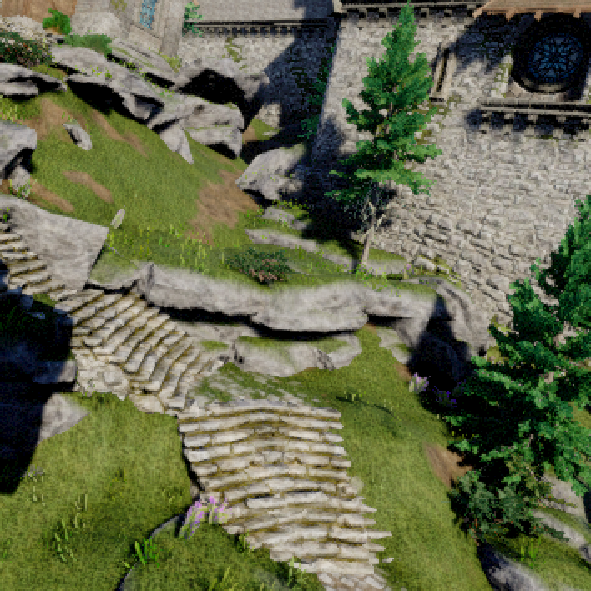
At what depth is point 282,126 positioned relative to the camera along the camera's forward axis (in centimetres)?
4218

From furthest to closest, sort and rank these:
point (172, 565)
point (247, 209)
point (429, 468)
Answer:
point (247, 209), point (429, 468), point (172, 565)

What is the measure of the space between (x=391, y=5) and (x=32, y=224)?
1944cm

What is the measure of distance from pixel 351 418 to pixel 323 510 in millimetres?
2738

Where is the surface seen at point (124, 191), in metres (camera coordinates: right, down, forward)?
(-6.30, -3.85, 18.88)

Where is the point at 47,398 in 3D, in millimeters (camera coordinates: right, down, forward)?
(-5136, 2093, 10794)

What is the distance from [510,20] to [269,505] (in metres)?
21.4

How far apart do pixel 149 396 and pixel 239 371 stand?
3950 millimetres

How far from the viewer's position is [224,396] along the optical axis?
13394mm

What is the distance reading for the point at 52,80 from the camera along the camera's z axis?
18024 mm

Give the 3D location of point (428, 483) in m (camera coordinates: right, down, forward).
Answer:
(3.09, 4.41, 13.33)

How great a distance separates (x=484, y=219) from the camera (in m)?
23.0

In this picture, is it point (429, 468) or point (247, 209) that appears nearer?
point (429, 468)

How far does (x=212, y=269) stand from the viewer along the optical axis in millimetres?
15798

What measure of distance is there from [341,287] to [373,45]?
47.1 ft

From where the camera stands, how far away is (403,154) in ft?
72.7

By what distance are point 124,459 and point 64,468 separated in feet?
3.90

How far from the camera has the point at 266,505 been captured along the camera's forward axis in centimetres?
1135

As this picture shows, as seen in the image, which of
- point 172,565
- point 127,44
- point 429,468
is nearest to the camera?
point 172,565

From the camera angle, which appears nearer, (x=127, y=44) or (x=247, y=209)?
(x=247, y=209)

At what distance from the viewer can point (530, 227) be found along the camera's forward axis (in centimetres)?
2224

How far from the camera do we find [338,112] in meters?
26.0

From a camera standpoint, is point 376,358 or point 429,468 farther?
point 376,358
